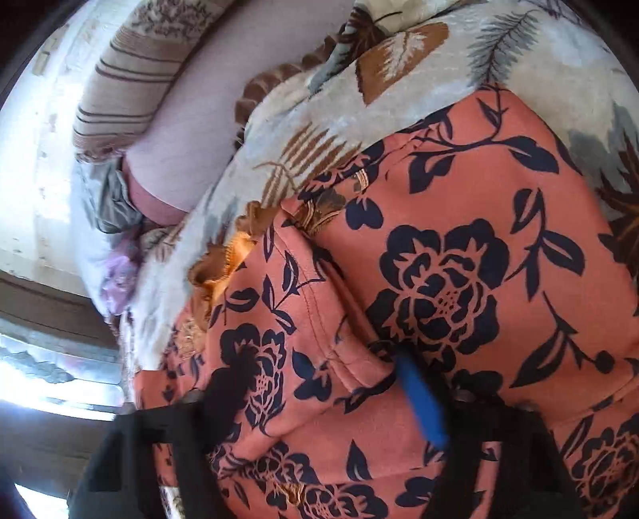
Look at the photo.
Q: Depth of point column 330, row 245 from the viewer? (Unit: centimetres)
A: approximately 14.1 cm
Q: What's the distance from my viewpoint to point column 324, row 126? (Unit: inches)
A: approximately 8.0 in
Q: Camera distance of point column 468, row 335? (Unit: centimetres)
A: approximately 8.8 cm
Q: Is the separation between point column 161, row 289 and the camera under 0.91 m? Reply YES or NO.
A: YES
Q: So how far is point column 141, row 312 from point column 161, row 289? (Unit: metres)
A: approximately 0.153 m
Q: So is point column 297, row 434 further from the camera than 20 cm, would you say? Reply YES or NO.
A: NO
